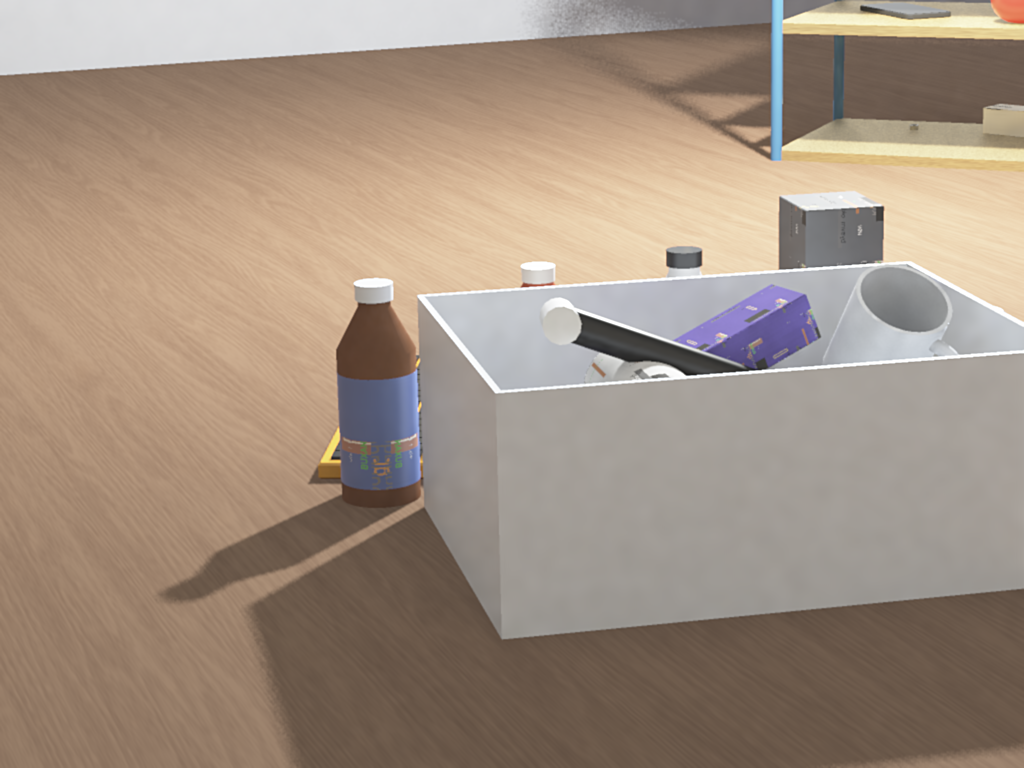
[request] Ranking the spot at pixel <245, 282> and the spot at pixel <863, 251> by distance from the camera, which comes out farther?
Options: the spot at pixel <245, 282> | the spot at pixel <863, 251>
[reply] the spot at pixel <245, 282>
[request] What distance separates the spot at pixel <479, 61> from the bottle at <377, 403>?
Options: 2.80 metres | 1.68 metres
[reply] 2.80 metres
[request] distance from camera to the bottle at <377, 403>?
Options: 3.56 metres | 1.85 metres | 6.86 metres | 13.22 metres
[reply] 1.85 metres
[request] How far is the spot at pixel <99, 750> from me, looking through this camera?
Options: 2.58 metres | 1.42 metres
[reply] 1.42 metres
